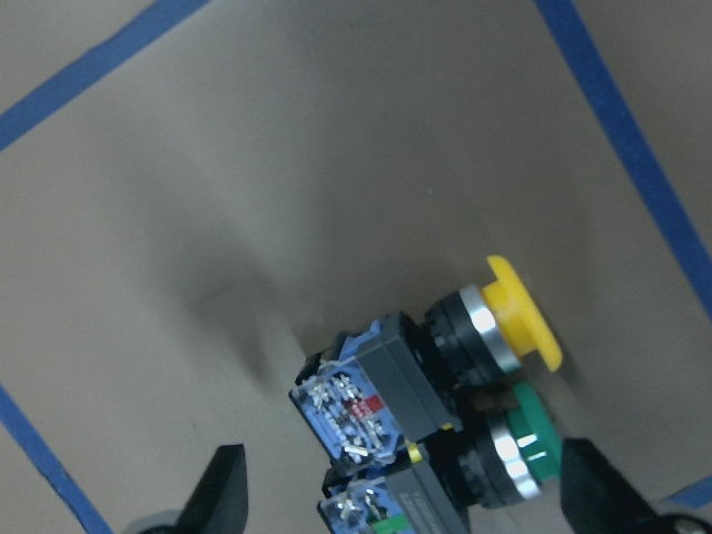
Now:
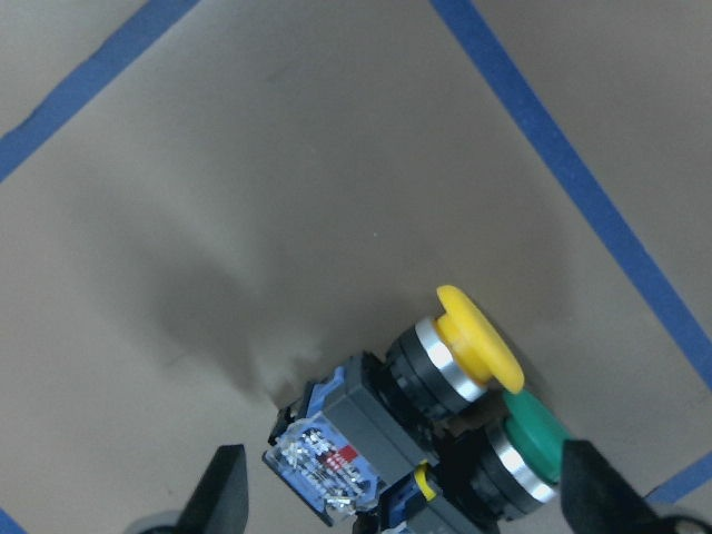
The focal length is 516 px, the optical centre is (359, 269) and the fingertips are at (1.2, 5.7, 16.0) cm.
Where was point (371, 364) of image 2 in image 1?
[407, 323]
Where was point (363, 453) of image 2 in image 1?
[389, 405]
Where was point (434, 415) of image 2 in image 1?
[466, 379]
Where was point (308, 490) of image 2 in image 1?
[328, 434]
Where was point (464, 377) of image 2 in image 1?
[504, 346]
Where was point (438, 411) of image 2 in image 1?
[472, 375]
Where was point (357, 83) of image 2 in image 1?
[434, 40]
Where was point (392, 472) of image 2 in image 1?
[415, 430]
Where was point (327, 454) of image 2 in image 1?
[353, 401]
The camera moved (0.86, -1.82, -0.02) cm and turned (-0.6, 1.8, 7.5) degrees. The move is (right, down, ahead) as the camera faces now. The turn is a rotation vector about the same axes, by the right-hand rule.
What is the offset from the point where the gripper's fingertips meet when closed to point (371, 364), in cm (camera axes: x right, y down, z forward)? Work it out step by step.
Same point in image 1: (407, 323)
Lens distortion: small
Corrected for the turn = (407, 323) rotated by (0.6, -1.8, -7.5) degrees = (397, 312)
Parallax in y = 312 − 364 = -52 px
Pixels from centre = 312 − 269 = 43 px
Depth = (focal length × move down − pixels from centre × move ahead) ÷ parallax = (516 × (-1.82) − 43 × (-0.02)) ÷ (-52) = (-939.12 − (-0.86)) ÷ (-52) = -938.26 ÷ (-52) = 18.0 cm
Right of the camera = (x − centre x) × depth ÷ focal length = (371 − 359) × 18.0 ÷ 516 = 0.4 cm
Down from the camera = (y − centre y) × depth ÷ focal length = (364 − 269) × 18.0 ÷ 516 = 3.3 cm
Offset = (right, down, depth) − fingertips = (0.4, 3.3, 18.0) − (1.2, 5.7, 16.0) = (-0.8, -2.4, 2.0) cm
Would the fingertips close on that exact spot? no
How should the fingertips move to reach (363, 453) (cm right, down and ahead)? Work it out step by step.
Same point in image 1: (389, 405)
Lens distortion: small
Corrected for the turn = (389, 405) rotated by (0.6, -1.8, -7.5) degrees = (390, 395)
Parallax in y = 395 − 453 = -58 px
Pixels from centre = 395 − 269 = 126 px
Depth = (focal length × move down − pixels from centre × move ahead) ÷ parallax = (516 × (-1.82) − 126 × (-0.02)) ÷ (-58) = (-939.12 − (-2.52)) ÷ (-58) = -936.6 ÷ (-58) = 16.1 cm
Right of the camera = (x − centre x) × depth ÷ focal length = (363 − 359) × 16.1 ÷ 516 = 0.1 cm
Down from the camera = (y − centre y) × depth ÷ focal length = (453 − 269) × 16.1 ÷ 516 = 5.7 cm
Offset = (right, down, depth) − fingertips = (0.1, 5.7, 16.1) − (1.2, 5.7, 16.0) = (-1.1, 0.0, 0.1) cm
Would the fingertips close on that exact spot? yes
